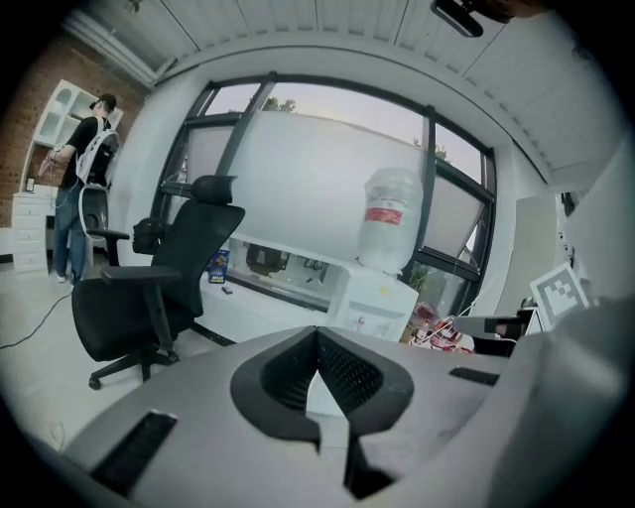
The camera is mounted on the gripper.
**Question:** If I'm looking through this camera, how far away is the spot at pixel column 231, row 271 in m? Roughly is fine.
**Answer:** 1.28 m.

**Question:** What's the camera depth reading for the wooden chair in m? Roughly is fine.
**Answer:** Not found.

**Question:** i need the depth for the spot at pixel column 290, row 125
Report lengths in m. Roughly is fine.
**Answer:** 1.11 m.

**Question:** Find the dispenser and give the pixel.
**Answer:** column 376, row 303

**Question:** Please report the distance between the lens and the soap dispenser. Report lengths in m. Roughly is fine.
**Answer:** Can't see any soap dispenser.

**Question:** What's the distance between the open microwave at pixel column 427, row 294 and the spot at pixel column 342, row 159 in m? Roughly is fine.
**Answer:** No open microwave in this image.

